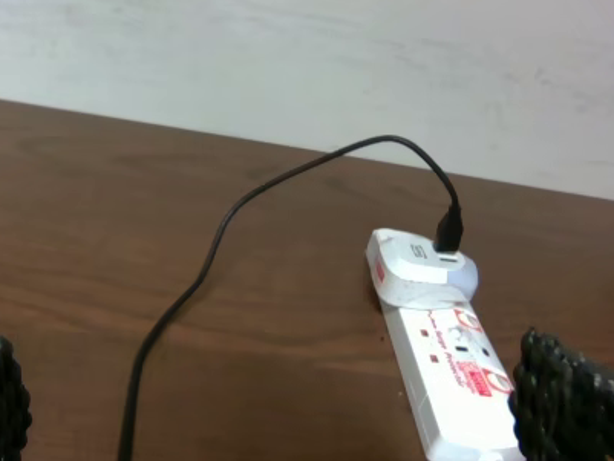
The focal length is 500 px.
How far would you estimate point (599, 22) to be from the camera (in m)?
0.57

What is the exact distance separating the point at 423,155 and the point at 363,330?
296 millimetres

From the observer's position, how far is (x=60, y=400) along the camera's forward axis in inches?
10.35

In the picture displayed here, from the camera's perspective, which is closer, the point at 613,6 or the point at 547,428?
the point at 547,428

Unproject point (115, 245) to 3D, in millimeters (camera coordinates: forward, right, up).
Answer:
(381, -152, -12)

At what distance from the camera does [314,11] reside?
537 mm

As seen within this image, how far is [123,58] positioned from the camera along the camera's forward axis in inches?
21.44

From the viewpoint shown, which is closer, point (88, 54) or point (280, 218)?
point (280, 218)

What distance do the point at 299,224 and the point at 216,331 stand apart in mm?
162

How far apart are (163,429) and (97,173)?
29.0cm

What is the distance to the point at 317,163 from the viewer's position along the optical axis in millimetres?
558

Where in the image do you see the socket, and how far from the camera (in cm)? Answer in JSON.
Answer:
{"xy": [447, 377], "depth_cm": 30.5}

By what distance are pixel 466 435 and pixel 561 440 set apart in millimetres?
213

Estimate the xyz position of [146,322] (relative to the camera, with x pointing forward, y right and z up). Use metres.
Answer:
(0.323, -0.107, -0.061)

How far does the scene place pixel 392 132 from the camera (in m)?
0.62

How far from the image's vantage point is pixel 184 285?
0.36m

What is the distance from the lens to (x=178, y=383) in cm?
29.0

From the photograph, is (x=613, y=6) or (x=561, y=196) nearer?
(x=613, y=6)
